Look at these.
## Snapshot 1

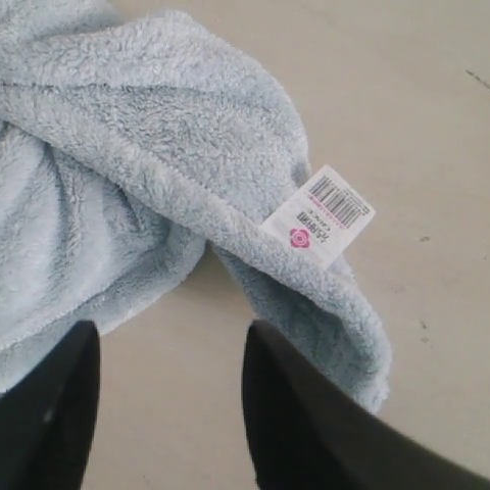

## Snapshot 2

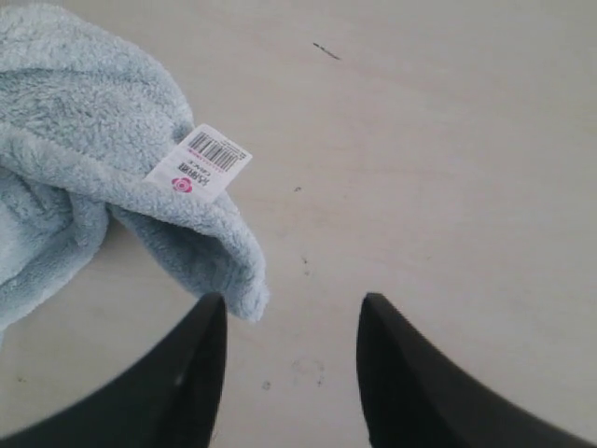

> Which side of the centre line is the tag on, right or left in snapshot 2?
Left
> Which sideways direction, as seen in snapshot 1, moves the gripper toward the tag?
Right
